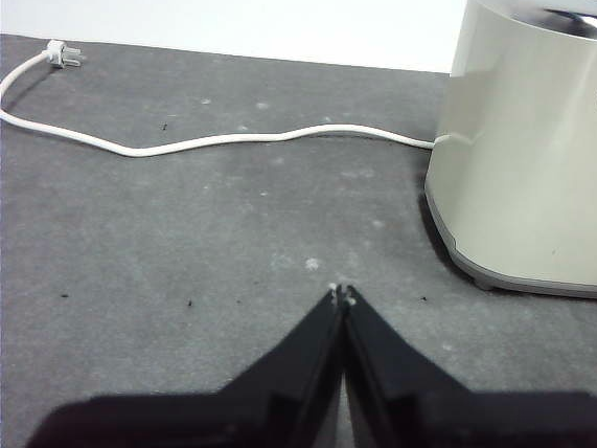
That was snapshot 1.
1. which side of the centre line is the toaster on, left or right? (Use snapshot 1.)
Right.
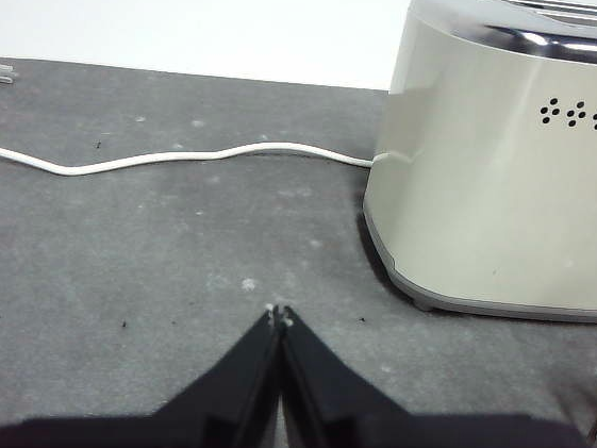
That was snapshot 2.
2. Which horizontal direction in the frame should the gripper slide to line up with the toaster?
Right.
